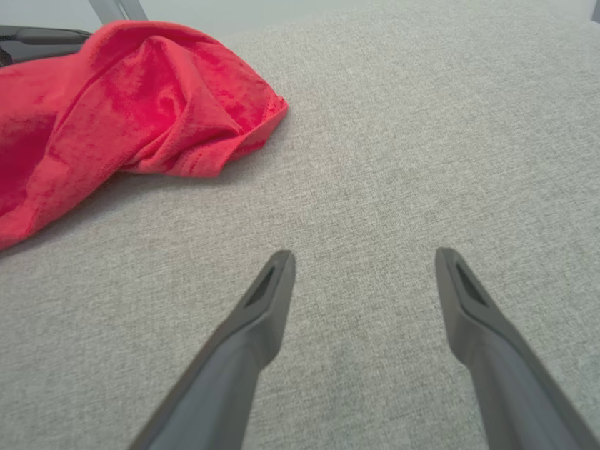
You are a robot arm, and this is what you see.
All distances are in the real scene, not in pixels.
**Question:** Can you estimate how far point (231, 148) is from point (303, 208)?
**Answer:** around 5.2 centimetres

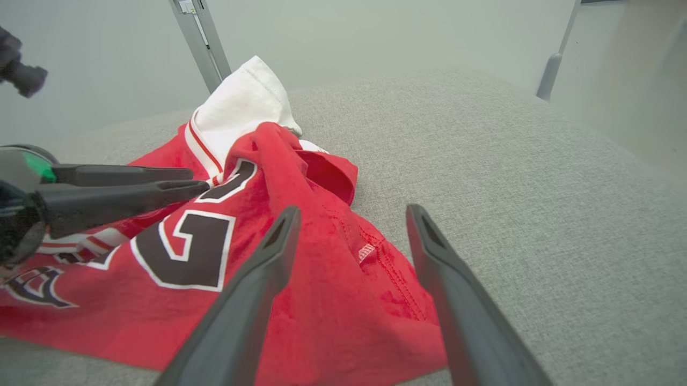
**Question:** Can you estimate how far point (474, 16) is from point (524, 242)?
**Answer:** around 74.7 centimetres

